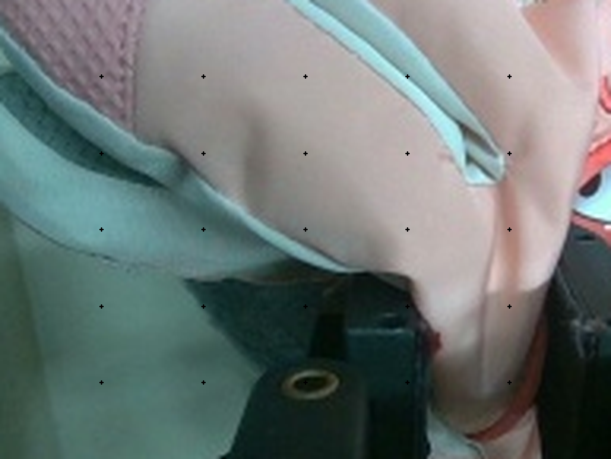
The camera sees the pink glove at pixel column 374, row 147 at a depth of 0.07 meters.
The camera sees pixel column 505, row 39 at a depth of 0.07 meters.
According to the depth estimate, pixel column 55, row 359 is 0.16 meters from the camera.
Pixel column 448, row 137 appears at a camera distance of 0.07 meters.
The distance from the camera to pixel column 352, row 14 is 0.07 meters.
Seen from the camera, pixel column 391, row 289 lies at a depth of 0.08 meters.
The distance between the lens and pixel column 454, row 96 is 0.07 meters.
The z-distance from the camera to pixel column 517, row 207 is 0.08 meters.
